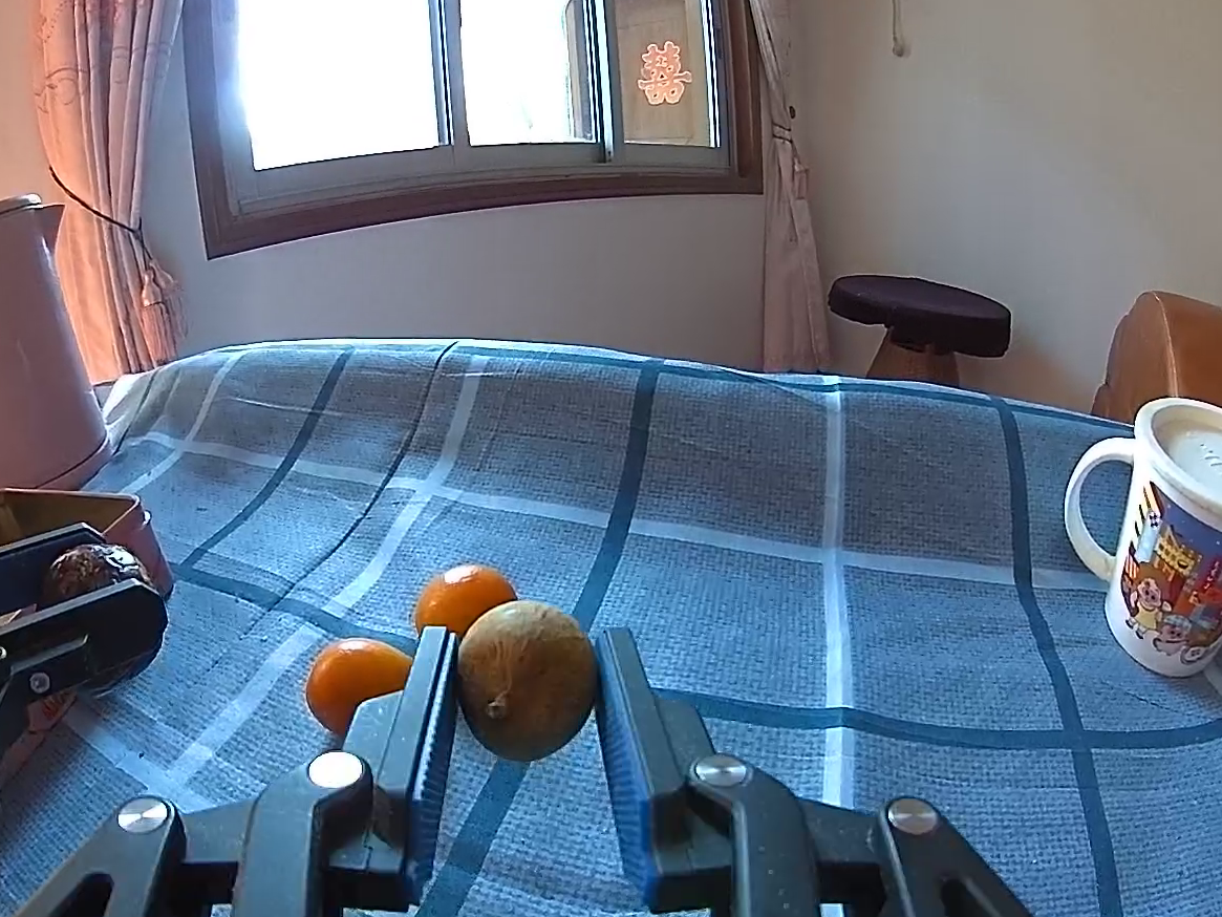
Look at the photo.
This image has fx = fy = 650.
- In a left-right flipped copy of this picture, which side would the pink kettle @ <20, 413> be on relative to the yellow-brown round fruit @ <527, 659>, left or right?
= right
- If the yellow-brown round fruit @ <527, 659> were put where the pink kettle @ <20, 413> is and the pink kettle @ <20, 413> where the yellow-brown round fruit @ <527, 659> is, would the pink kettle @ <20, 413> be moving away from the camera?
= no
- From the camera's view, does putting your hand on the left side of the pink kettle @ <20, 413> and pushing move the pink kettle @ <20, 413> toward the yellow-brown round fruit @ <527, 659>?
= yes
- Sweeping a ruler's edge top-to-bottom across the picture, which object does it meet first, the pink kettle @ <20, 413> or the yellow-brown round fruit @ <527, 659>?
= the pink kettle
